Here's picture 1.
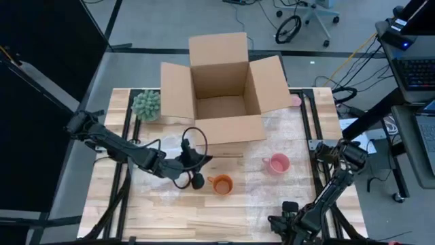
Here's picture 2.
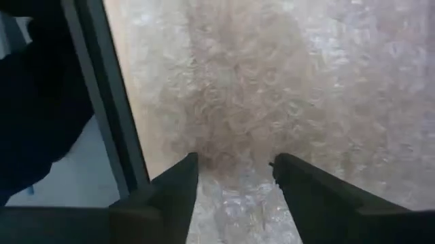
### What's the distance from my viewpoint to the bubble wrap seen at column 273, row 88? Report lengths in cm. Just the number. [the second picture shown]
9

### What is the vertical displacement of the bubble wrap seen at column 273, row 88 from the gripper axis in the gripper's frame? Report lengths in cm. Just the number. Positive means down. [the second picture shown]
-4

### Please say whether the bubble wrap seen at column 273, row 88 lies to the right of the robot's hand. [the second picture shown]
yes

